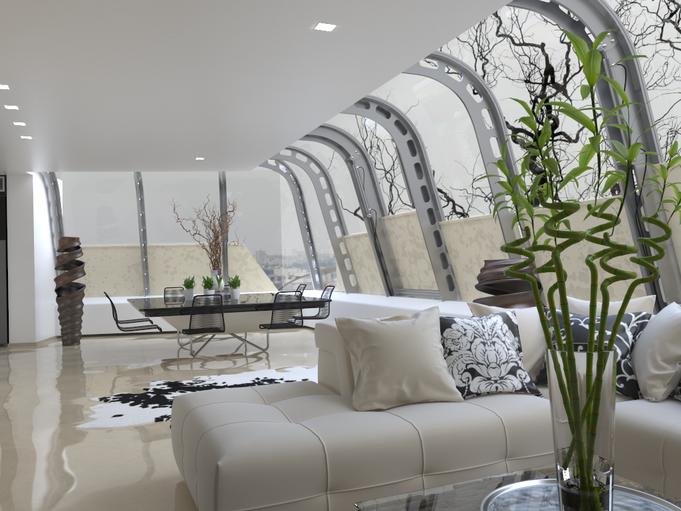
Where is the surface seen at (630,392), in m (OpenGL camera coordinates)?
(1.54, -0.73, -3.13)

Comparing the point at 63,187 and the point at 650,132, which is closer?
the point at 650,132

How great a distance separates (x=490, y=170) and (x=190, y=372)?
4.11 metres

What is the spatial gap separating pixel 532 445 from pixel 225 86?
4.14 metres

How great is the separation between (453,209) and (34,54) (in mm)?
4701

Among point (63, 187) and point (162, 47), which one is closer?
point (162, 47)

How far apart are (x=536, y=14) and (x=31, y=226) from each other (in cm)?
876

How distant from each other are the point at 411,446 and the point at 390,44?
3.14 meters

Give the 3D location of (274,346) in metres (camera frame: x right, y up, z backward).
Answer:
(-1.01, -1.40, -9.10)

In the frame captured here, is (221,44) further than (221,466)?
Yes

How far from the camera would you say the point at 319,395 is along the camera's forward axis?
3.30m

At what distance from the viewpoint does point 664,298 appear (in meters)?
4.83

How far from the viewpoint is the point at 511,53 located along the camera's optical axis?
5335 mm

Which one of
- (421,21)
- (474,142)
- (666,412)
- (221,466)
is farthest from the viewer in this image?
(474,142)

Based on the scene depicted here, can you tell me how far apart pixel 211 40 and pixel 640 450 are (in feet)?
12.4

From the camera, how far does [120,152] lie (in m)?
8.38

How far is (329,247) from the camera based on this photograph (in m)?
11.2

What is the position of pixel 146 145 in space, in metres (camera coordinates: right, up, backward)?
(-2.61, 1.48, -7.94)

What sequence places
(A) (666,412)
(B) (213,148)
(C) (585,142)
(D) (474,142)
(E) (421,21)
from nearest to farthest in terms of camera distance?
(A) (666,412) → (E) (421,21) → (C) (585,142) → (D) (474,142) → (B) (213,148)

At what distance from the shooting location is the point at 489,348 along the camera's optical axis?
3237 millimetres

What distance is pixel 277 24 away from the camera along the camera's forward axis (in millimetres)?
4108

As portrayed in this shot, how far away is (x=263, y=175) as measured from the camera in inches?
449

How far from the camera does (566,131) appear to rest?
5.28m
